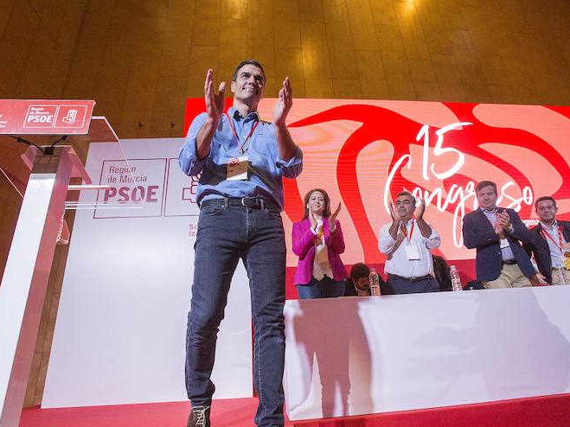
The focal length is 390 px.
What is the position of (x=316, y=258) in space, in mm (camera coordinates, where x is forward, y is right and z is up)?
(2712, 220, -309)

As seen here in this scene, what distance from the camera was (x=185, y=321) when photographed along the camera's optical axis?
2.82 m

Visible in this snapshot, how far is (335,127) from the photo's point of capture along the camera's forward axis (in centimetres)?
363

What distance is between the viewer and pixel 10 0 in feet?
10.0

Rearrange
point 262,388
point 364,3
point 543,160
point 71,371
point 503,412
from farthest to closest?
point 364,3
point 543,160
point 71,371
point 503,412
point 262,388

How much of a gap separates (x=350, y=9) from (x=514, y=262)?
332 centimetres

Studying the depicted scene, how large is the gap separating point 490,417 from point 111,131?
1598 mm

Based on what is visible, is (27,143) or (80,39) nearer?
(27,143)

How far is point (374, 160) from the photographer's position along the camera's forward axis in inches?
139

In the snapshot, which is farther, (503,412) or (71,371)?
(71,371)

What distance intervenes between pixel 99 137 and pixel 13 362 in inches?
24.7

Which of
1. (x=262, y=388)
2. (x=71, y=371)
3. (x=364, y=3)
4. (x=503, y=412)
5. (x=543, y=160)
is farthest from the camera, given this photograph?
(x=364, y=3)

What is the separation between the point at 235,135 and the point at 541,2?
18.3ft

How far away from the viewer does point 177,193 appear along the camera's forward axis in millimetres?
3172

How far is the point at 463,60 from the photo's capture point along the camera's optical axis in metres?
4.34

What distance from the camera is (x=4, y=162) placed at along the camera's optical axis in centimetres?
121

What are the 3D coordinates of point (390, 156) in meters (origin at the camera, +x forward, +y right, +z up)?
(3.55, 0.97, 0.53)

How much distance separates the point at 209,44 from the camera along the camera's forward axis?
414 cm

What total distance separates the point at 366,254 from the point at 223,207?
2160 millimetres

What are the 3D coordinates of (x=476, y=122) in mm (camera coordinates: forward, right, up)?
(3770, 1876, 894)

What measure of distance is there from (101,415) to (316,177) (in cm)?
226

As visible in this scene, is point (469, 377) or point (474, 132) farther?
point (474, 132)

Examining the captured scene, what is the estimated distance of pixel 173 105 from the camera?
379cm
